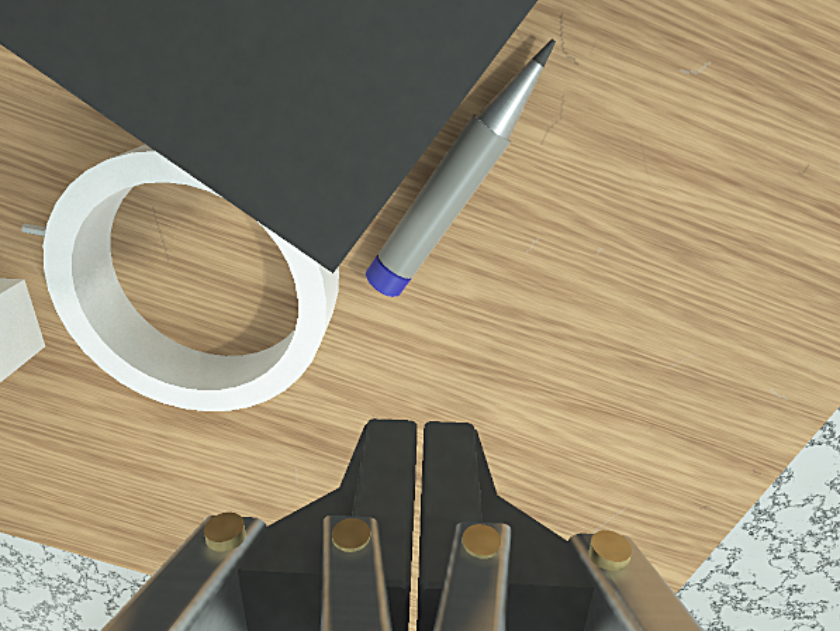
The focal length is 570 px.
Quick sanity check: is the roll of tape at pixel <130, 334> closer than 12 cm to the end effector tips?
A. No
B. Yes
A. No
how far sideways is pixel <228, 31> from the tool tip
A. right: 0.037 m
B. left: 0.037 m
B. left: 0.037 m
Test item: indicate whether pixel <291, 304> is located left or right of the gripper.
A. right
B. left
B. left
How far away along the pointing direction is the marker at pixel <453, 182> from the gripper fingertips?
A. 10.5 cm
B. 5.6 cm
A. 10.5 cm
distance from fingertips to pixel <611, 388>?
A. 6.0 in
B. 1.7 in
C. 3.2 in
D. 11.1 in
A. 6.0 in
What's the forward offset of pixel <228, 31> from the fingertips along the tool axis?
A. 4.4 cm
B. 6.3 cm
A. 4.4 cm
